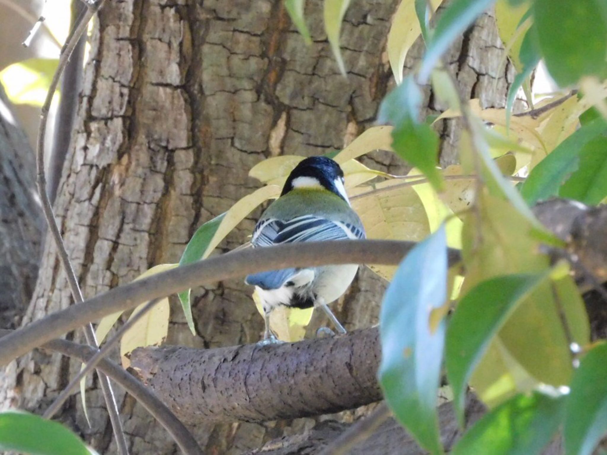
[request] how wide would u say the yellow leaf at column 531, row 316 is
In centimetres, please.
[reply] 4.2 centimetres.
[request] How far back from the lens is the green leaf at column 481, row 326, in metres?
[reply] 0.424 metres.
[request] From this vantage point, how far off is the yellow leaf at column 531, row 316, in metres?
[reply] 0.454 metres.
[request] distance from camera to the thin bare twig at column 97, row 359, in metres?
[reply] 0.584 metres.
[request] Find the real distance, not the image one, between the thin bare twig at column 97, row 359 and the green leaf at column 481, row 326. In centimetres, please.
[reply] 23.3 centimetres.
